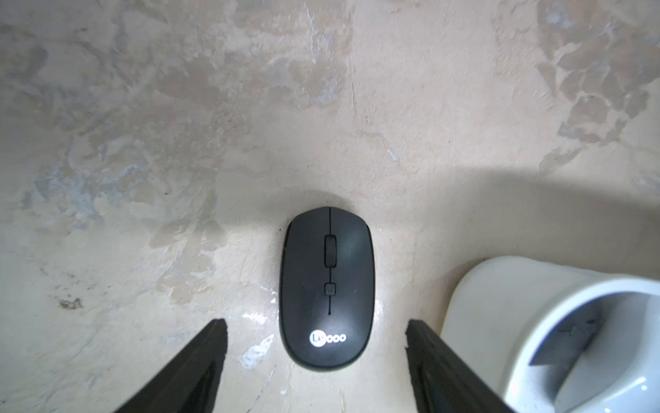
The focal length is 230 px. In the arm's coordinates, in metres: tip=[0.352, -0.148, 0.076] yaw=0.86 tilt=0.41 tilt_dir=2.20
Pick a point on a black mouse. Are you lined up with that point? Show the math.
Black mouse: at (327, 285)
Where the gripper would land: (315, 294)
Offset right in the picture ~ 0.007 m
Offset up in the picture ~ 0.004 m
Picture right, in the arm's axes = (cos(yaw), sin(yaw)) = (cos(0.86), sin(0.86)) = (0.652, 0.758)
Picture up, in the arm's axes = (-sin(yaw), cos(yaw)) = (-0.758, 0.652)
Move = offset right * picture right + offset up * picture up = 0.007 * (0.652, 0.758) + 0.004 * (-0.758, 0.652) = (0.002, 0.008) m
Goal = tip + move = (0.352, -0.148) + (0.002, 0.008) = (0.354, -0.140) m
Distance to move = sqrt(0.002**2 + 0.008**2) = 0.008 m
Lined up (within 0.02 m)? 0.008 < 0.02, so yes
